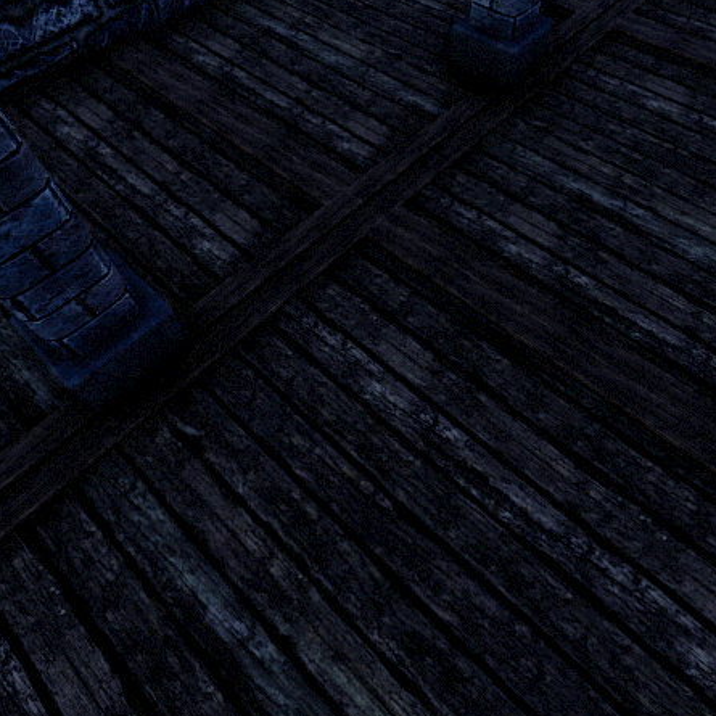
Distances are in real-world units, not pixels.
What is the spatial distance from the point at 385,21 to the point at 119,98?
2.25 m

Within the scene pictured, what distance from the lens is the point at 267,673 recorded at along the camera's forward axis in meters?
2.07

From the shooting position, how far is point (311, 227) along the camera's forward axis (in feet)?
9.90

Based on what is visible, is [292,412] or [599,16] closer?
[292,412]

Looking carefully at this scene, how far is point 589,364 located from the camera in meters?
2.52

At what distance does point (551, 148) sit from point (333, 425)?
7.80ft

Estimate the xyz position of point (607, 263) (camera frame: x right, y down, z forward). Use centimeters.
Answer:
(143, -55, 283)

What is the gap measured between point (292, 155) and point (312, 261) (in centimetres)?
91

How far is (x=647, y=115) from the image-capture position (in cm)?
341

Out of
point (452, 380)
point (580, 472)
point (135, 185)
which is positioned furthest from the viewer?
point (135, 185)

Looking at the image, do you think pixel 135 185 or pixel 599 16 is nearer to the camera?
pixel 135 185

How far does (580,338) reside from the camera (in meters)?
2.59

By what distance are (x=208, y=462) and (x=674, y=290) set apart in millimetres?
2582

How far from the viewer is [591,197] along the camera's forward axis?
3.07 metres

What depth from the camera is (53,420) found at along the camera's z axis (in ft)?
8.35

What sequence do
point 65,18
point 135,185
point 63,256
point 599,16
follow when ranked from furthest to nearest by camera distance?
point 599,16 > point 65,18 > point 135,185 > point 63,256

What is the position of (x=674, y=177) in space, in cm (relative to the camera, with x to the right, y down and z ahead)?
(205, -117, 311)

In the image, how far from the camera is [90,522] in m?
2.37

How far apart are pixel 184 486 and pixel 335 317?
108cm

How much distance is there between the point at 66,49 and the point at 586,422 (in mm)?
4561

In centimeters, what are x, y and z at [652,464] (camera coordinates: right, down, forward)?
(132, 47, 231)

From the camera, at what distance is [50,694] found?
6.88 ft

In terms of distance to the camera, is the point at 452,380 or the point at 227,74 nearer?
the point at 452,380
